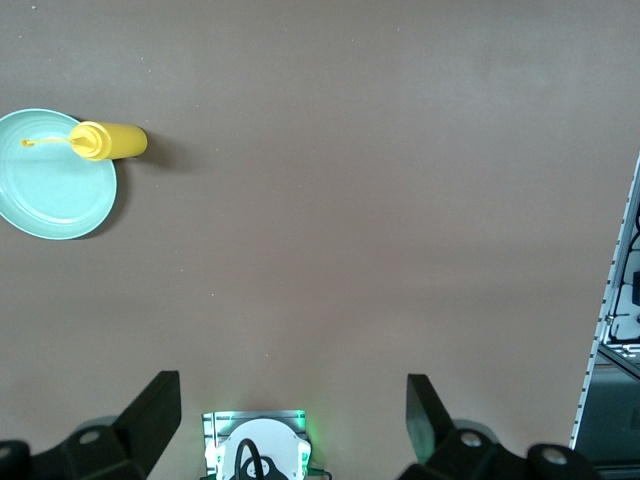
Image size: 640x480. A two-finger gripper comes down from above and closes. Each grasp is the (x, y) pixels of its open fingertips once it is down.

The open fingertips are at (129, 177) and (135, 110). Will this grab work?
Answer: No

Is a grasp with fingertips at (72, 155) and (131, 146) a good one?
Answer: Yes

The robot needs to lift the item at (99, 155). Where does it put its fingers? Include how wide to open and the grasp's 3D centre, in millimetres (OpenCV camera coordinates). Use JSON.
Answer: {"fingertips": [[94, 113], [102, 168]], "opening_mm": 66, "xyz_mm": [-282, -126, 483]}

